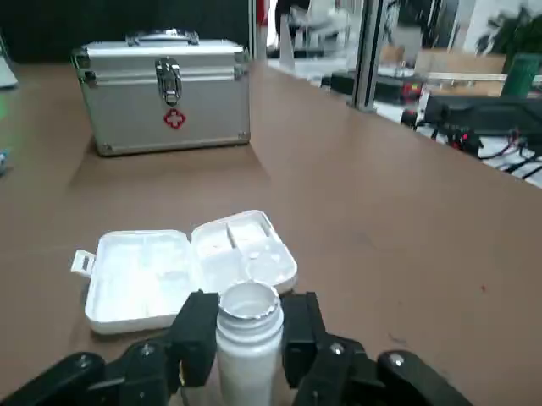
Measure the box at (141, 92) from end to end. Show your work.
Real size ≈ 24.3 cm
Edges: (84, 97), (248, 83)
Size in the image = √((248 - 84)² + (97 - 83)²) = 165 px
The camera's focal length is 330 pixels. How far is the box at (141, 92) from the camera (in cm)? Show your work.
Distance = focal length · real size / size in the image = 330 · 24.3 / 165 = 48.6 cm
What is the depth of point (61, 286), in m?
0.273
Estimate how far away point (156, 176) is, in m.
0.464
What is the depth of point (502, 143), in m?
0.616
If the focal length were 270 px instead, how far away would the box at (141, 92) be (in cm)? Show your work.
Distance = focal length · real size / size in the image = 270 · 24.3 / 165 = 39.8 cm
